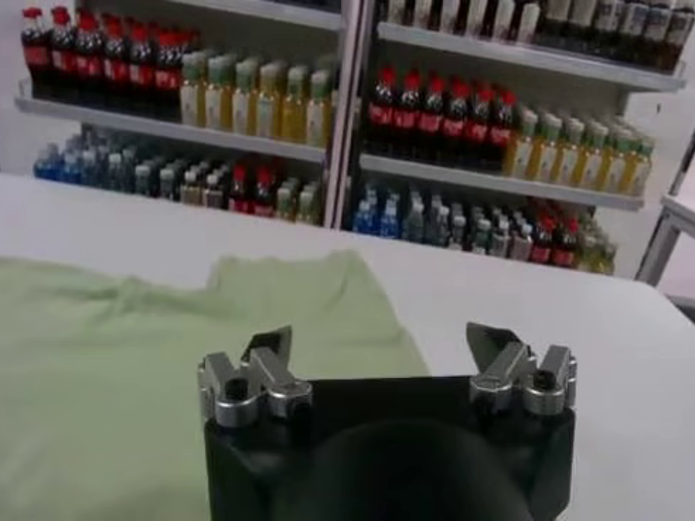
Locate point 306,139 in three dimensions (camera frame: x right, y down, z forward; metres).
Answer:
(-0.118, -0.356, 1.406)

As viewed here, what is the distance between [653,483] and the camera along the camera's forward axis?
302 millimetres

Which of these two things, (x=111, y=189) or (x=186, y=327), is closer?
(x=186, y=327)

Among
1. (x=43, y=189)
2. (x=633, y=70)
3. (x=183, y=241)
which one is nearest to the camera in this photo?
(x=183, y=241)

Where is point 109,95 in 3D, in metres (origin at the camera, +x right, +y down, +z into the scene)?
(-0.688, -0.479, 1.436)

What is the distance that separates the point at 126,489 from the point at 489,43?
4.325 ft

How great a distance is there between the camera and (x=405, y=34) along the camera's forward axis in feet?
4.135

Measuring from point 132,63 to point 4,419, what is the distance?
1.319 meters

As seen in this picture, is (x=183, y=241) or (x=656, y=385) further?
(x=183, y=241)

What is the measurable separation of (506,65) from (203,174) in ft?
3.484

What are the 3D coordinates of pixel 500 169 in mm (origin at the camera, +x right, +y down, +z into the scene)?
(469, -279, 1404)

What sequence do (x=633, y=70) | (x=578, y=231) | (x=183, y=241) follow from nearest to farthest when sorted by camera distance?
1. (x=183, y=241)
2. (x=633, y=70)
3. (x=578, y=231)

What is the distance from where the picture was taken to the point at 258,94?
138.1cm

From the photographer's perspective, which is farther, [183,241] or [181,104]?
[181,104]

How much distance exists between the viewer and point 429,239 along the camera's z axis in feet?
4.865

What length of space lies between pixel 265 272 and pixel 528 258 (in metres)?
1.166

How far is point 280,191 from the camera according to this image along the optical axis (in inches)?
57.90

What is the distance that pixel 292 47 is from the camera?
5.267 feet

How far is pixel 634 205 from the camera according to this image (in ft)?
4.467

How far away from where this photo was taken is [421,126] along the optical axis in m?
1.369

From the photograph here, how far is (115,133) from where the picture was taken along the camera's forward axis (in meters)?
1.695

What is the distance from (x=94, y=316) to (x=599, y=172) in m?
1.391

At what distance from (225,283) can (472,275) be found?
0.289m
